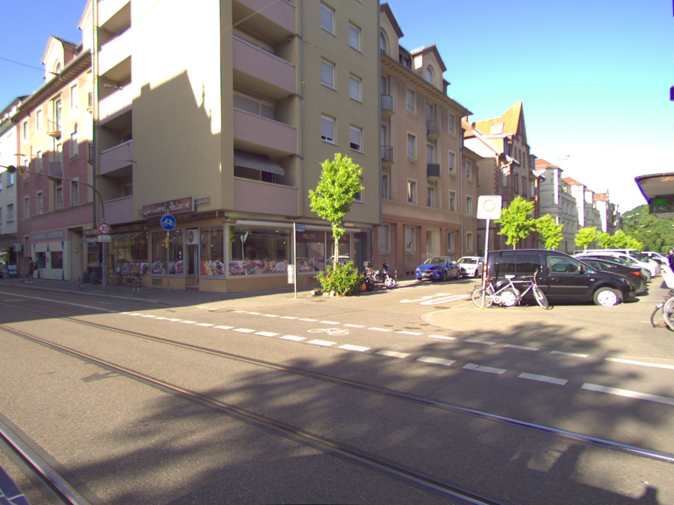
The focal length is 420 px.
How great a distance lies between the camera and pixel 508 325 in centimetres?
921

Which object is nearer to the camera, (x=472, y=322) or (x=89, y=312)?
(x=472, y=322)

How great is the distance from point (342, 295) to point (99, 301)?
947 centimetres

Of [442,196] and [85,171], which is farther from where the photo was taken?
[442,196]

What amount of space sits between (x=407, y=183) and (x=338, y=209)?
522 inches

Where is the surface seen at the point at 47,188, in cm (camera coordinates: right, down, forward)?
(-2180, -471, 3055)

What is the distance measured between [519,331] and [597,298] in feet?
19.6

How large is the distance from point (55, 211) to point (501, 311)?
30.5m

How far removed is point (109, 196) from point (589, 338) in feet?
79.8

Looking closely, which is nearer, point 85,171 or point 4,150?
point 85,171

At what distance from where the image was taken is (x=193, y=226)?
1842 centimetres

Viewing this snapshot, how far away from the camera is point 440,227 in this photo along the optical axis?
33495mm

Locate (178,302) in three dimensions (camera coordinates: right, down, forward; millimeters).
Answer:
(-5667, 1736, 14740)

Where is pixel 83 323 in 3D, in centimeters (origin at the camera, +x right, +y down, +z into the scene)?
(-609, 166, 978)

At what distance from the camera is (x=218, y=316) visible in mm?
10702

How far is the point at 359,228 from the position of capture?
2447cm

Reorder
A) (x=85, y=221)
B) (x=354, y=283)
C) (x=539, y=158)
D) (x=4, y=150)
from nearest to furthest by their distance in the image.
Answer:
(x=354, y=283), (x=85, y=221), (x=4, y=150), (x=539, y=158)

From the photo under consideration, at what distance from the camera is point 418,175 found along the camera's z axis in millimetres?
30743

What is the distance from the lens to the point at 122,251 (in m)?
24.3

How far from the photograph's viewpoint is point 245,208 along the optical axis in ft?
56.2

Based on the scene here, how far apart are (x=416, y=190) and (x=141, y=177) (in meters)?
18.4

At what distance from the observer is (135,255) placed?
97.5ft

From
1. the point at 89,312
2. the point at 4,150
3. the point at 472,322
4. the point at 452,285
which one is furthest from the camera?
the point at 4,150
